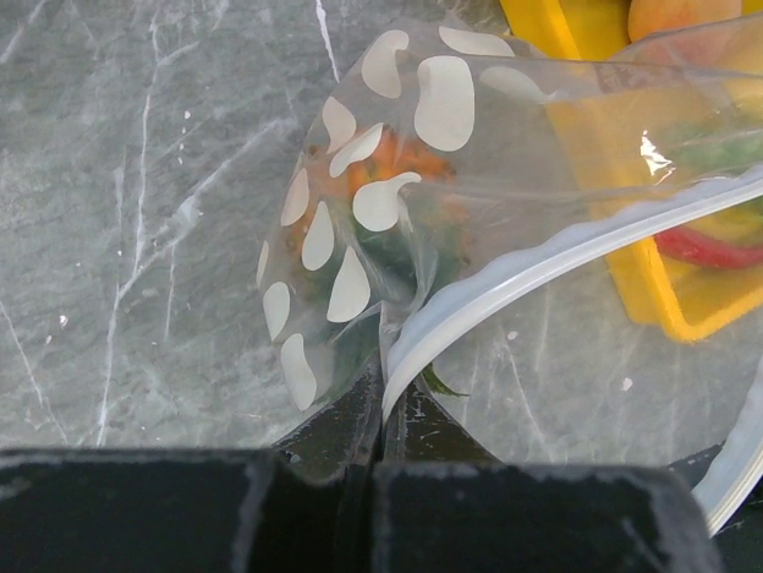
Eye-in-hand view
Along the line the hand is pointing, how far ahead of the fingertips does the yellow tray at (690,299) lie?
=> 16.6 cm
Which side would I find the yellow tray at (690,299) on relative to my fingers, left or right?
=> right
